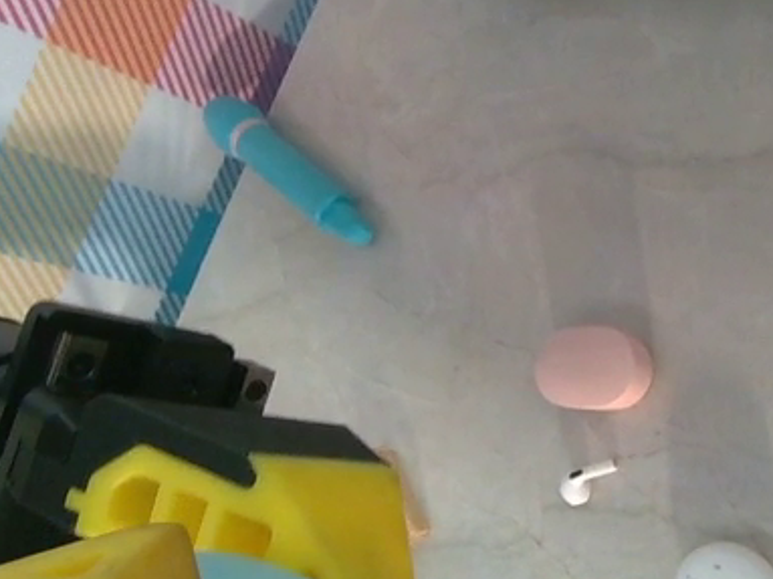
If I push the pink case @ x=592, y=368 from its right side, will it move toward the centre or away from the centre of the photo?
=> Toward the centre.
Turning the picture 90 degrees clockwise into portrait, which half would hold the white earbud @ x=586, y=481, the bottom or top?
=> Bottom.
If the camera turned away from the white earbud @ x=586, y=481 by mistake, from which edge of the view would the white earbud @ x=586, y=481 leave, left or right?
=> Right.
To slide the pink case @ x=592, y=368 toward the centre of the photo, which side of it should I push, right or left?
=> Right.
